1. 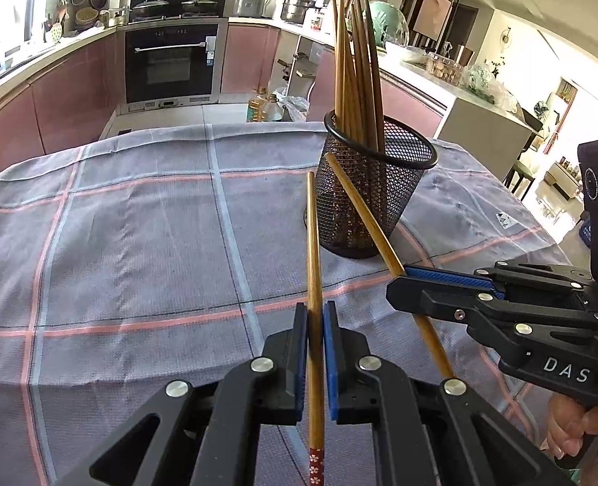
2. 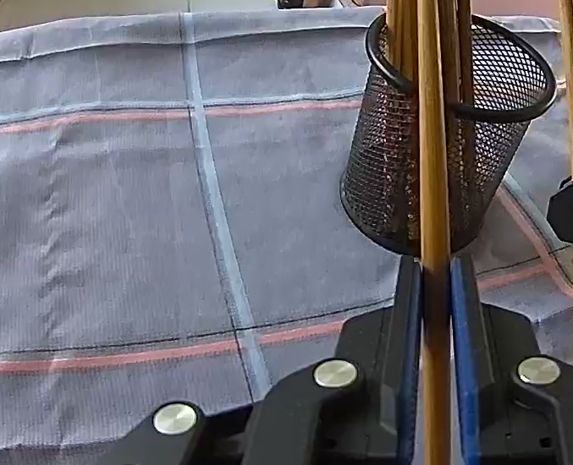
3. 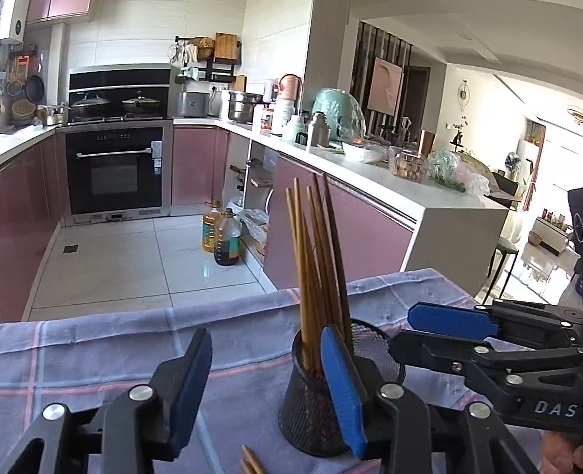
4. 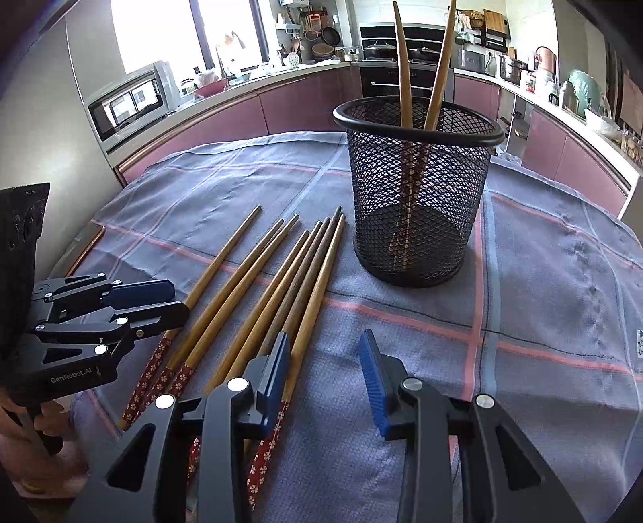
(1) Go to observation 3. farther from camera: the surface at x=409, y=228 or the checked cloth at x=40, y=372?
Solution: I'd go with the surface at x=409, y=228.
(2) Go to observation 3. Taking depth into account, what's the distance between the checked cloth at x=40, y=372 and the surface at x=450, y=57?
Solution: approx 5.150 m
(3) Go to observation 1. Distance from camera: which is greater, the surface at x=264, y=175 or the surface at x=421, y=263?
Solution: The surface at x=264, y=175 is farther.
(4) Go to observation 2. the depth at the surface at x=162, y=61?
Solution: 0.335 m, roughly.
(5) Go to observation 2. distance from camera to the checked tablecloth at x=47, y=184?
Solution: The checked tablecloth at x=47, y=184 sits about 0.264 m away.
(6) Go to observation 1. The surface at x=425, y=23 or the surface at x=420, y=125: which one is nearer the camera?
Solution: The surface at x=420, y=125, by the look of it.
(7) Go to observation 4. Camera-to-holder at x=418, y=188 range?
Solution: 0.099 m or so.
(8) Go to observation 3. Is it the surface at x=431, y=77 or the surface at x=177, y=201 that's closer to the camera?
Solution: The surface at x=177, y=201 is closer.
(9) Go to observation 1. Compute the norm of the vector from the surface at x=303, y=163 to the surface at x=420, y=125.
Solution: 0.576 m
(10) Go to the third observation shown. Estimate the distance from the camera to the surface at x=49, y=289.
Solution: It's roughly 1.288 m from the lens.
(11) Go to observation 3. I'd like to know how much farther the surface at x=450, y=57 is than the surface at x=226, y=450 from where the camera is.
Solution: Around 3.355 m, I think.
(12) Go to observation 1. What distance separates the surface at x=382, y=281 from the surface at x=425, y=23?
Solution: Straight line: 3.920 m.
